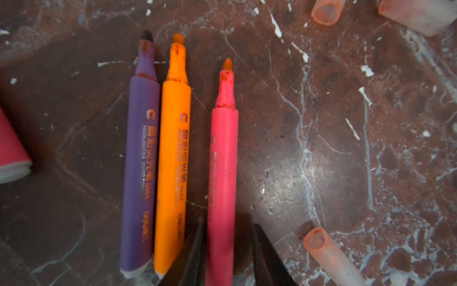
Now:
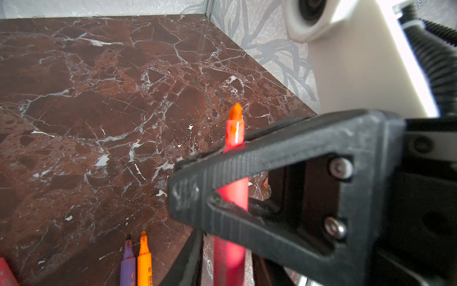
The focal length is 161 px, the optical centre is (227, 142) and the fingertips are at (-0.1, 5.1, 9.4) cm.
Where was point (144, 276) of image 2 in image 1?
[170, 124]
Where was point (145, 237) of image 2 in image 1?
[180, 47]
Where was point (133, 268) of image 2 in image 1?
[153, 101]
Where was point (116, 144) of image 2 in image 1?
out of view
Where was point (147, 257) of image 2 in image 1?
[180, 88]
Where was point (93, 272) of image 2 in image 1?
[89, 84]
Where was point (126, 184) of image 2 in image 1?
out of view
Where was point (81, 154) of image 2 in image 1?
out of view
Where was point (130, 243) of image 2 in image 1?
[149, 50]
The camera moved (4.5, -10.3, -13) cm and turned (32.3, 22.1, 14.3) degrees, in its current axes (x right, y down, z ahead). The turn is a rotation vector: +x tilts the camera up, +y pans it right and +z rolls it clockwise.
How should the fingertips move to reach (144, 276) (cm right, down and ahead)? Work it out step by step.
Match in image 1: (170, 124)
Lens distortion: small
Corrected for the turn = (170, 124) rotated by (-32.3, -22.1, -14.3) degrees = (75, 264)
Parallax in x = 75 - 144 = -69 px
Pixels from centre = 75 - 227 = -152 px
Depth = (focal length * move right - pixels from centre * move ahead) / parallax = (161 * 4.5 - (-152) * (-13)) / (-69) = (724.5 - 1976) / (-69) = -1251.5 / (-69) = 18.1 cm
Right of the camera ~ -9.5 cm
Down from the camera ~ 14.1 cm
Offset = (right, down, depth) - fingertips = (-9.5, 14.1, 18.1) - (-0.1, 5.1, 9.4) = (-9.4, 9.0, 8.7) cm
Between the fingers? no
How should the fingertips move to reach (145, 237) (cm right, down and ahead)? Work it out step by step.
Match in image 1: (180, 47)
Lens distortion: small, but non-square pixels can throw off triangulation
Depth ~ 20.8 cm
Right of the camera ~ -10.8 cm
Down from the camera ~ 11.6 cm
Offset = (right, down, depth) - fingertips = (-10.8, 11.6, 20.8) - (-0.1, 5.1, 9.4) = (-10.7, 6.5, 11.4) cm
Between the fingers? no
